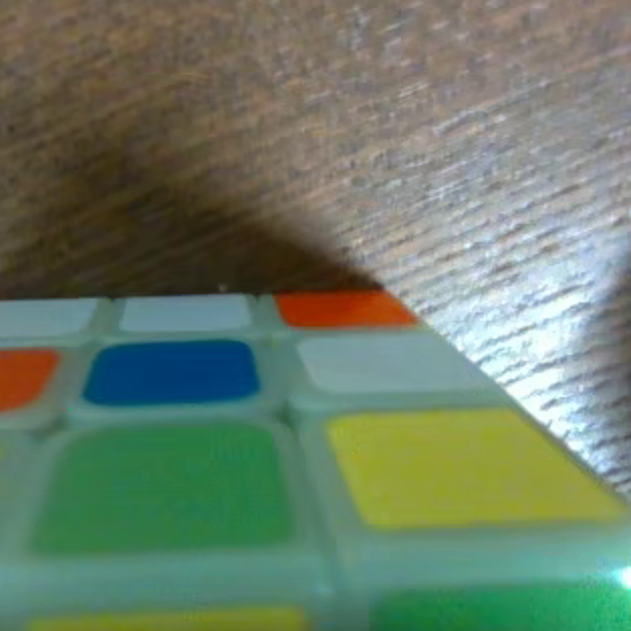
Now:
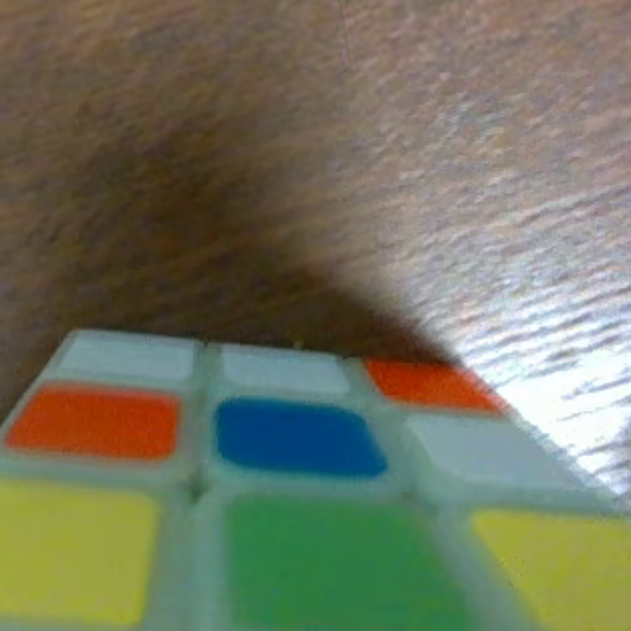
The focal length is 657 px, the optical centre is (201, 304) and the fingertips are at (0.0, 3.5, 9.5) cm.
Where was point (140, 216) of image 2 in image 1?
[45, 170]
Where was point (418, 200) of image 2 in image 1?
[329, 122]
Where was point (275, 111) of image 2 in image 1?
[168, 44]
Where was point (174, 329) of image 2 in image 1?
[92, 285]
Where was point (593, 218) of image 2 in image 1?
[515, 123]
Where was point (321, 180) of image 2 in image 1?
[225, 112]
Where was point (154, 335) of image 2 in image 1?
[60, 298]
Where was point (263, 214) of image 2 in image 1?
[169, 155]
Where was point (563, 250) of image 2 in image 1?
[488, 160]
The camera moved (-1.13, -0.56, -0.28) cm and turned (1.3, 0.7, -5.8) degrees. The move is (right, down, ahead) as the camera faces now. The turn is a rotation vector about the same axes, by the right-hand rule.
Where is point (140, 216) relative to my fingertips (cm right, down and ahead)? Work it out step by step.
Same point in image 1: (45, 170)
Lens distortion: small
Corrected for the turn = (45, 170) rotated by (-1.3, -0.7, 5.8) degrees = (51, 170)
Shift in x = 51 - 140 = -89 px
Pixels from centre = 51 - 201 = -150 px
Depth = (focal length * move right - pixels from centre * move ahead) / shift = (657 * (-1.13) - (-150) * (-0.28)) / (-89) = (-742.41 - 42) / (-89) = -784.41 / (-89) = 8.8 cm
Right of the camera = (x - centre x) * depth / focal length = (140 - 201) * 8.8 / 657 = -0.8 cm
Down from the camera = (y - centre y) * depth / focal length = (216 - 304) * 8.8 / 657 = -1.2 cm
Offset = (right, down, depth) - fingertips = (-0.8, -1.2, 8.8) - (0.0, 3.5, 9.5) = (-0.8, -4.7, -0.7) cm
Between the fingers? no
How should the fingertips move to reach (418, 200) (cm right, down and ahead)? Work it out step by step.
Same point in image 1: (329, 122)
Lens distortion: small
Corrected for the turn = (329, 122) rotated by (-1.3, -0.7, 5.8) degrees = (337, 152)
Shift in x = 337 - 418 = -81 px
Pixels from centre = 337 - 201 = 136 px
Depth = (focal length * move right - pixels from centre * move ahead) / shift = (657 * (-1.13) - 136 * (-0.28)) / (-81) = (-742.41 - (-38.08)) / (-81) = -704.33 / (-81) = 8.7 cm
Right of the camera = (x - centre x) * depth / focal length = (418 - 201) * 8.7 / 657 = 2.9 cm
Down from the camera = (y - centre y) * depth / focal length = (200 - 304) * 8.7 / 657 = -1.4 cm
Offset = (right, down, depth) - fingertips = (2.9, -1.4, 8.7) - (0.0, 3.5, 9.5) = (2.9, -4.9, -0.8) cm
Between the fingers? no
